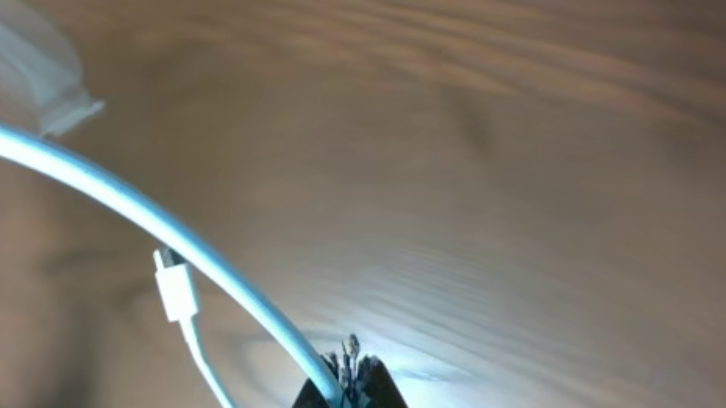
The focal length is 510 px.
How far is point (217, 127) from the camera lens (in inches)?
15.52

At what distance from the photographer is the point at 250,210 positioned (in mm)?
380

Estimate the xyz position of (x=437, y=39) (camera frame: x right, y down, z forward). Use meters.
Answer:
(0.050, -0.110, 0.346)

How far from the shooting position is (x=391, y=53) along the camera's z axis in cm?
35.6

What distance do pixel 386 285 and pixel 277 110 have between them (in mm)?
153

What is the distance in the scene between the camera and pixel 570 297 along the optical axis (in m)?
0.31

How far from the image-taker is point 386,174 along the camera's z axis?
0.35 m

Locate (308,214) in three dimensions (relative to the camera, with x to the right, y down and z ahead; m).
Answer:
(-0.040, 0.008, 0.365)

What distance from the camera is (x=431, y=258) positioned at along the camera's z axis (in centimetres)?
33.6

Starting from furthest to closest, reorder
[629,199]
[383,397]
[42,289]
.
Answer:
[42,289], [629,199], [383,397]

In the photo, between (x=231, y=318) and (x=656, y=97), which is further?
(x=231, y=318)

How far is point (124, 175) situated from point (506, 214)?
0.31 meters

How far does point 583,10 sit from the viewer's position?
0.32 meters

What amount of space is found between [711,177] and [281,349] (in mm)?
290

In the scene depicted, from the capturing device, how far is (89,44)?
1.450 ft

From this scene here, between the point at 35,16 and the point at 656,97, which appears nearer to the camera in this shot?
the point at 656,97

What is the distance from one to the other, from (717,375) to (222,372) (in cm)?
31.8

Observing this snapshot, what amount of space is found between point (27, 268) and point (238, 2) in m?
0.31

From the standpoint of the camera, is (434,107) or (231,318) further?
(231,318)

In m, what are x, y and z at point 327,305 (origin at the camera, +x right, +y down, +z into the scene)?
(-0.026, 0.072, 0.356)

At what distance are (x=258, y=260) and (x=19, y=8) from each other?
0.35 m

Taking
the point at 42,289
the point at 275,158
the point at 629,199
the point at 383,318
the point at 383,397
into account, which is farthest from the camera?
the point at 42,289

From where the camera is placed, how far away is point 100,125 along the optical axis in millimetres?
431
